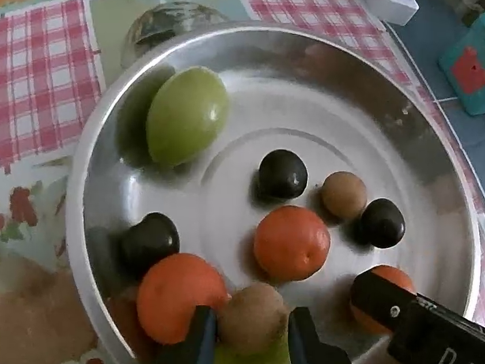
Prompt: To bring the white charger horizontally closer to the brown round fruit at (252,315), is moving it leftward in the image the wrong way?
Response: No.

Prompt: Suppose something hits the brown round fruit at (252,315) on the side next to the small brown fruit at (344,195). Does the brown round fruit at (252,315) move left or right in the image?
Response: Left.

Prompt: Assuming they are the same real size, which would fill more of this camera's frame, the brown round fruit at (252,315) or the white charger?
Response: The brown round fruit.

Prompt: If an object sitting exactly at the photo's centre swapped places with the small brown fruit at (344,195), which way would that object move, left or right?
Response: Right.

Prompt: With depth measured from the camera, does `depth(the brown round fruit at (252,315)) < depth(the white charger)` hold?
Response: Yes.

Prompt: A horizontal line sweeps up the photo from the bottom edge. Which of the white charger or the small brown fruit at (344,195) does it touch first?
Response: The small brown fruit.

